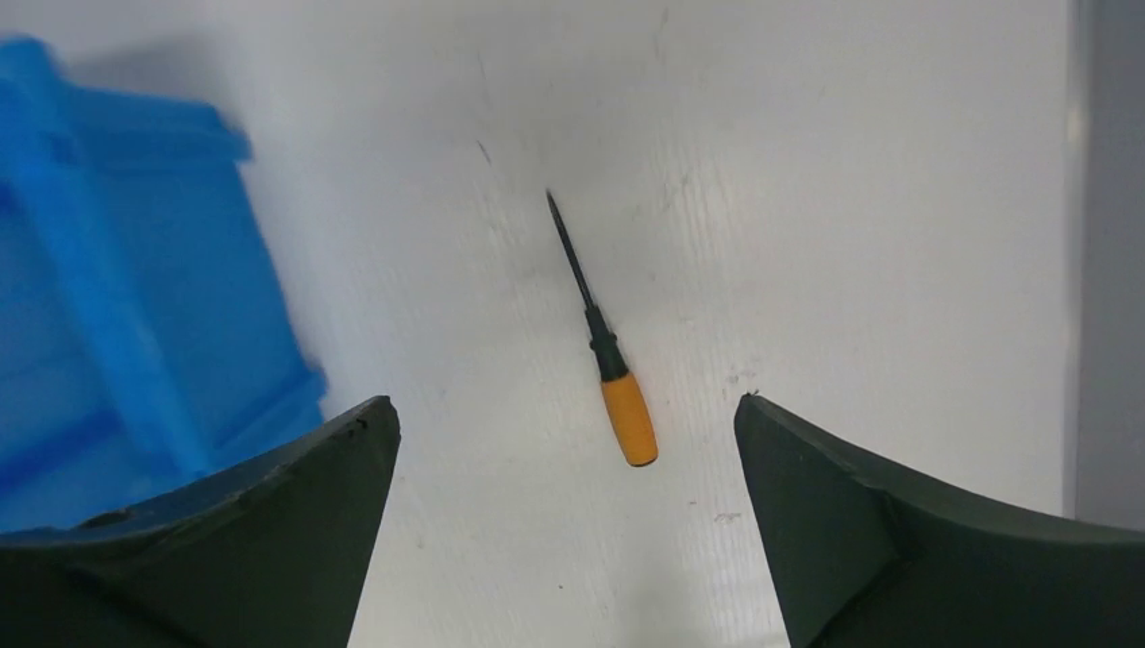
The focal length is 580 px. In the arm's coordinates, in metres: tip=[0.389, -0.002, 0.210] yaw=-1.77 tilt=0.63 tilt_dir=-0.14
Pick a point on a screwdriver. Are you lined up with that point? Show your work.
Screwdriver: pixel (604, 348)
Going straight down, the gripper lands at: (586, 279)
Offset right in the image ~ 0.011 m
Offset up in the image ~ -0.039 m
Image right, in the arm's axes = (cos(yaw), sin(yaw)) = (cos(-1.77), sin(-1.77)) = (-0.198, -0.980)
Image up, in the arm's axes = (-sin(yaw), cos(yaw)) = (0.980, -0.198)
Move = offset right * image right + offset up * image up = 0.011 * (-0.198, -0.980) + (-0.039) * (0.980, -0.198) = (-0.040, -0.003) m
Target = tip + move = (0.389, -0.002) + (-0.040, -0.003) = (0.349, -0.005) m
Distance to move = sqrt((-0.040)**2 + (-0.003)**2) = 0.040 m
Lined up (within 0.02 m)? 0.040 >= 0.02, so no
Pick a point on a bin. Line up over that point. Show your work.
Bin: pixel (122, 297)
Going straight down, the gripper lands at: (586, 279)
Offset right in the image ~ -0.174 m
Offset up in the image ~ 0.012 m, ignoring height (the point only appears below the landing spot because of the viewpoint)
Image right, in the arm's axes = (cos(yaw), sin(yaw)) = (cos(-1.77), sin(-1.77)) = (-0.198, -0.980)
Image up, in the arm's axes = (-sin(yaw), cos(yaw)) = (0.980, -0.198)
Move = offset right * image right + offset up * image up = -0.174 * (-0.198, -0.980) + 0.012 * (0.980, -0.198) = (0.046, 0.168) m
Target = tip + move = (0.389, -0.002) + (0.046, 0.168) = (0.435, 0.166) m
Distance to move = sqrt(0.046**2 + 0.168**2) = 0.174 m
Lined up before moving (within 0.02 m)? 0.174 >= 0.02, so no
